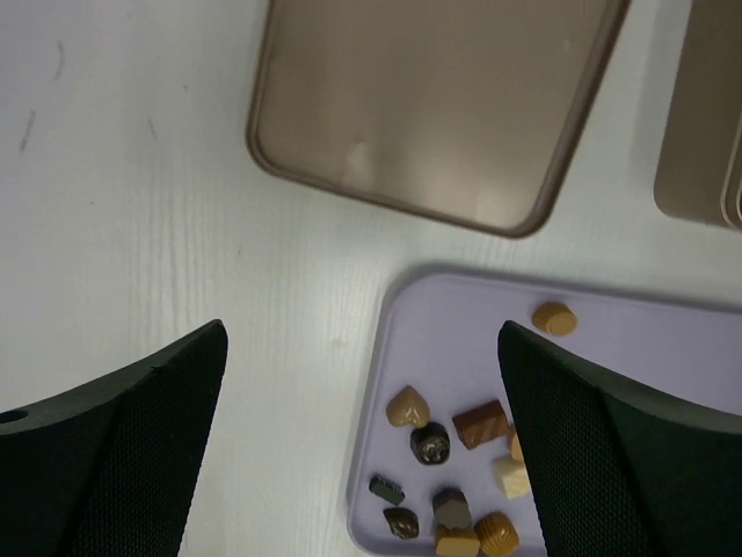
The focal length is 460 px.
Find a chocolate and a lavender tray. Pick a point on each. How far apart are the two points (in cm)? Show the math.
Chocolate: at (429, 441), depth ≈ 30.5 cm
Lavender tray: at (436, 345), depth ≈ 30.0 cm
Difference in the image plane ≈ 6.6 cm
Depth difference = 30.5 - 30.0 = 0.5 cm
Straight-line distance = √(difference in the image plane² + depth difference²) = √(6.6² + 0.5²) = 6.6 cm
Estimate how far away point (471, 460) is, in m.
0.328
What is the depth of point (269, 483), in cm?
32.0
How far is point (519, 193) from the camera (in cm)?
27.9
